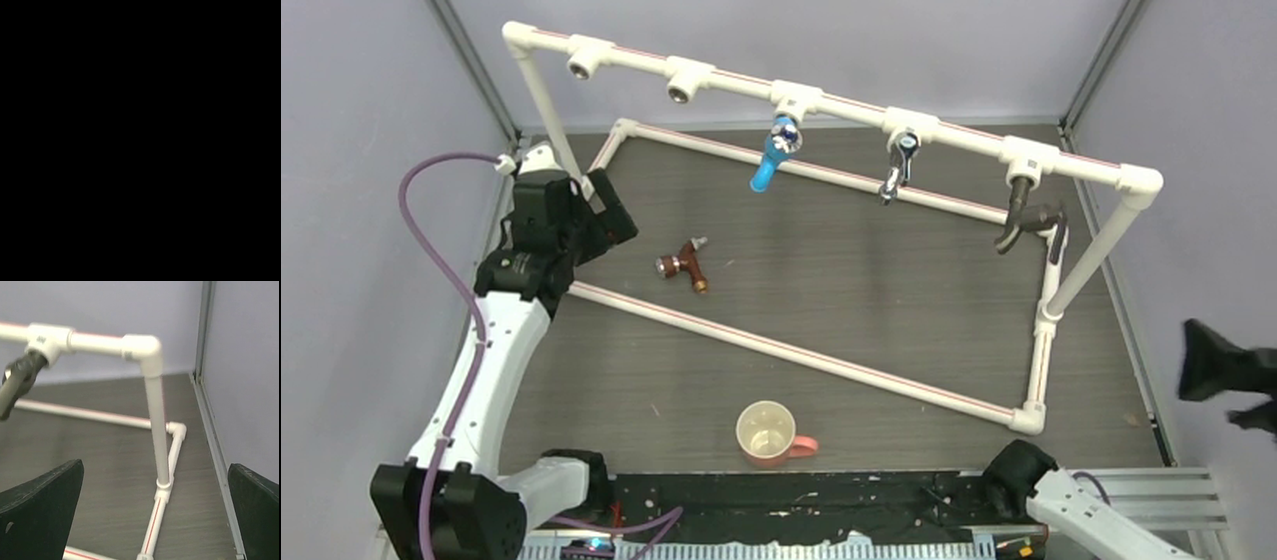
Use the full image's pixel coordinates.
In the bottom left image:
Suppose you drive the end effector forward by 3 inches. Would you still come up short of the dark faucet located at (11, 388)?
Yes.
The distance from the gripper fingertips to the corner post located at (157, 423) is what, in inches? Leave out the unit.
10.6
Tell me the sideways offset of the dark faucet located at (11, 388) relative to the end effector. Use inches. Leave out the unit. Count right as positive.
-5.4
